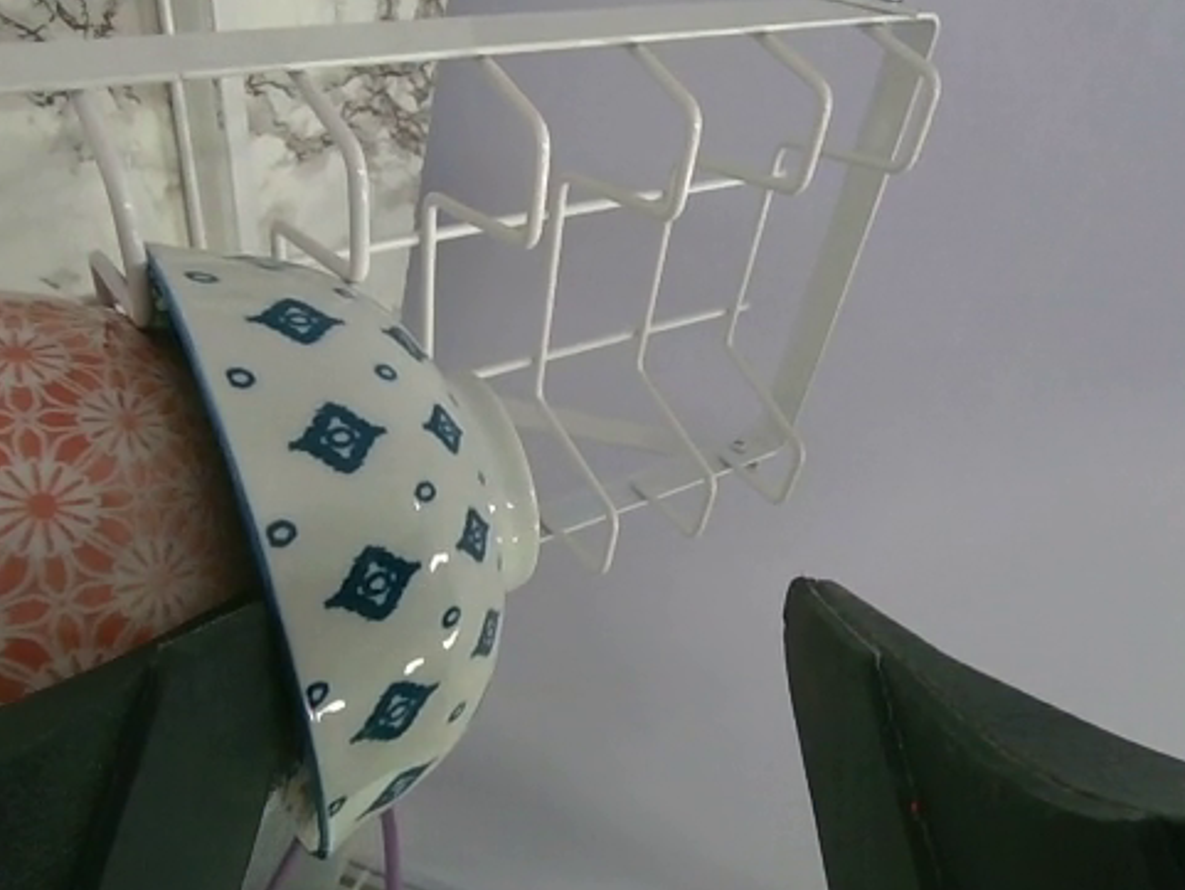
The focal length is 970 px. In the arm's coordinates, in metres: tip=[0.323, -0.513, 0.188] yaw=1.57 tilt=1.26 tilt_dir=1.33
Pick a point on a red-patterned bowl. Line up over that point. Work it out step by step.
Red-patterned bowl: at (60, 491)
Spot straight below the gripper: (443, 569)
Error right in the image ≈ -0.015 m
Error up in the image ≈ 0.028 m
Image right, in the arm's axes = (cos(yaw), sin(yaw)) = (cos(1.57), sin(1.57)) = (0.001, 1.000)
Image up, in the arm's axes = (-sin(yaw), cos(yaw)) = (-1.000, 0.001)
Move = error right × image right + error up × image up = -0.015 × (0.001, 1.000) + 0.028 × (-1.000, 0.001) = (-0.028, -0.015) m
Goal = tip + move = (0.323, -0.513) + (-0.028, -0.015) = (0.295, -0.528) m
Length of the move = √((-0.028)² + (-0.015)²) = 0.032 m
Already lined up (within 0.02 m)? 0.032 ≥ 0.02, so no
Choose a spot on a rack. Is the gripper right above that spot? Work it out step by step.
Rack: at (195, 57)
Spot straight below the gripper: (443, 569)
Error right in the image ≈ 0.063 m, ignoring height (the point only appears left of the landing spot because of the viewpoint)
Error up in the image ≈ 0.029 m
Image right, in the arm's axes = (cos(yaw), sin(yaw)) = (cos(1.57), sin(1.57)) = (0.001, 1.000)
Image up, in the arm's axes = (-sin(yaw), cos(yaw)) = (-1.000, 0.001)
Move = error right × image right + error up × image up = 0.063 × (0.001, 1.000) + 0.029 × (-1.000, 0.001) = (-0.029, 0.063) m
Goal = tip + move = (0.323, -0.513) + (-0.029, 0.063) = (0.294, -0.450) m
Length of the move = √((-0.029)² + 0.063²) = 0.069 m
Lined up (within 0.02 m)? 0.069 ≥ 0.02, so no
